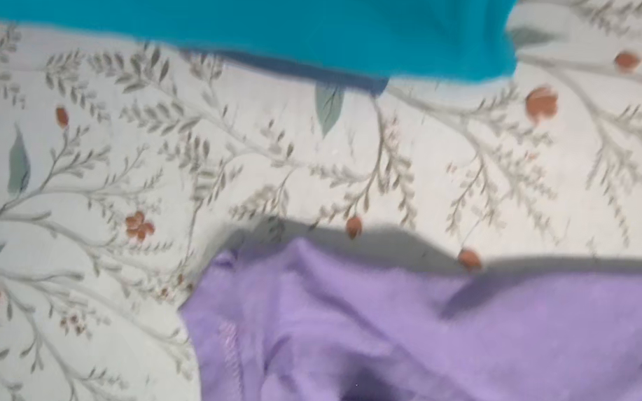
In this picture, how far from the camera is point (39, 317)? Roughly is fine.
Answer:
26 cm
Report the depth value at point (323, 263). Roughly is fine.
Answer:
22 cm
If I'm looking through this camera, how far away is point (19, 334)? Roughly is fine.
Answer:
27 cm
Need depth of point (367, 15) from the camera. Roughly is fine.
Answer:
17 cm
